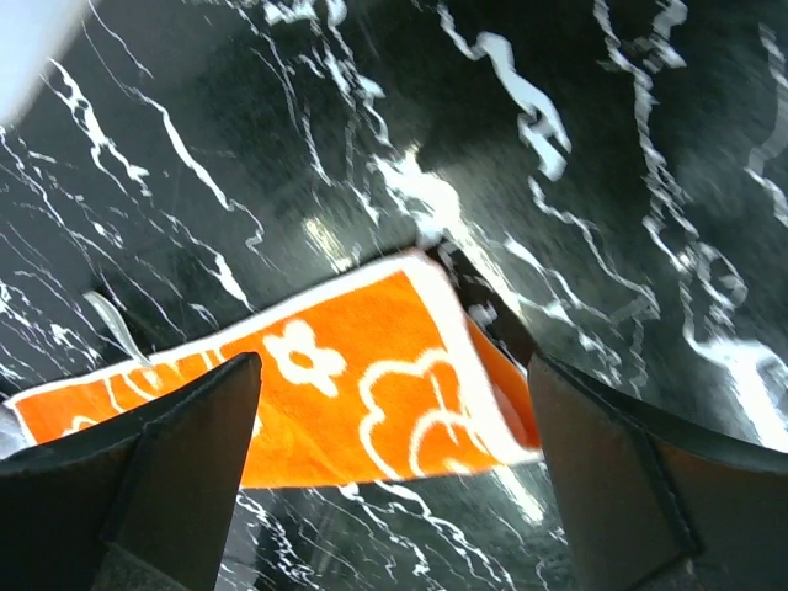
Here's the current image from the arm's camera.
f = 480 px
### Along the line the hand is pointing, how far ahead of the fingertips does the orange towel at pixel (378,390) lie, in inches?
1.9

